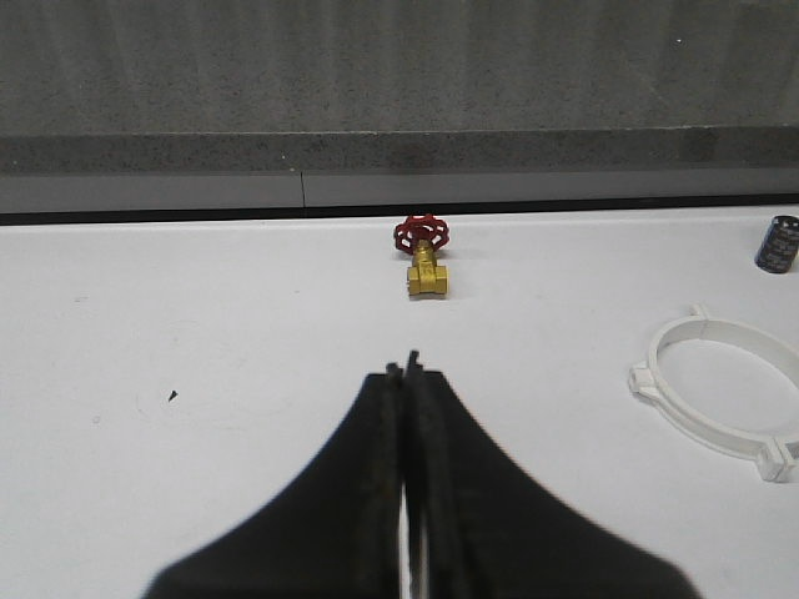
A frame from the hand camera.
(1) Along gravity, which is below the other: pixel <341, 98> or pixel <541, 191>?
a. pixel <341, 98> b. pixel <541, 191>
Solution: b
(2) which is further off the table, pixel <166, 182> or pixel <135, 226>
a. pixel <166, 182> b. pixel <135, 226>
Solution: a
